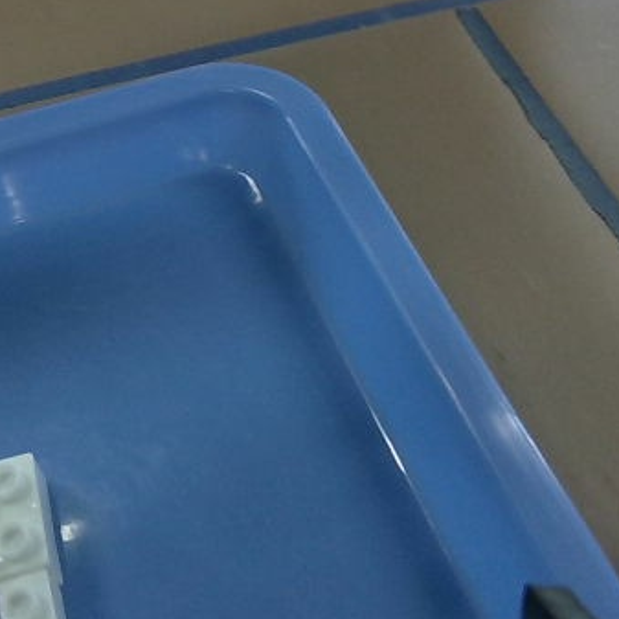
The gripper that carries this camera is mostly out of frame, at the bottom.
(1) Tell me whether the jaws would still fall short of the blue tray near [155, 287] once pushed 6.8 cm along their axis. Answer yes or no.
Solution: yes
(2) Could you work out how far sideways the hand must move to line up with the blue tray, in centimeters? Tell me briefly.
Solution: Looks like 2.5 cm to the left.
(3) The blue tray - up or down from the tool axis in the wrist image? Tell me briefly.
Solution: It's up.
